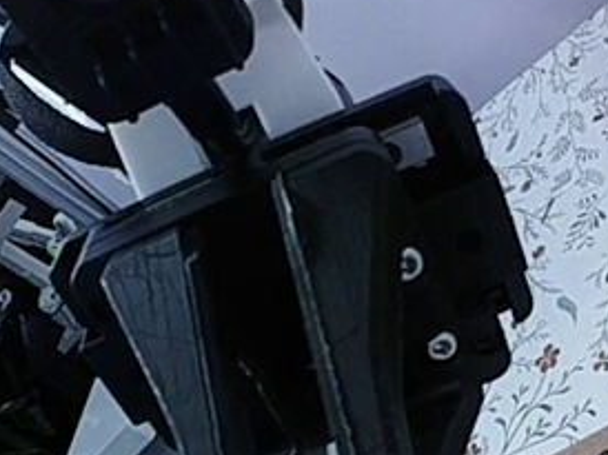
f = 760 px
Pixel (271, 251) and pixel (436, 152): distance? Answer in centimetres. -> 4.3
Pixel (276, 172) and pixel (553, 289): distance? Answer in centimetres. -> 38.0
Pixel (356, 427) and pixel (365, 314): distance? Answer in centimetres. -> 1.9
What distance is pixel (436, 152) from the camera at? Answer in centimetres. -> 16.4
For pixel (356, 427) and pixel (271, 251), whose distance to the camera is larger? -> pixel (271, 251)
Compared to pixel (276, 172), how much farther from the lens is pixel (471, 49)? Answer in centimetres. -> 61.7
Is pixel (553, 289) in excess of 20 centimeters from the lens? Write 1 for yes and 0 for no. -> 1
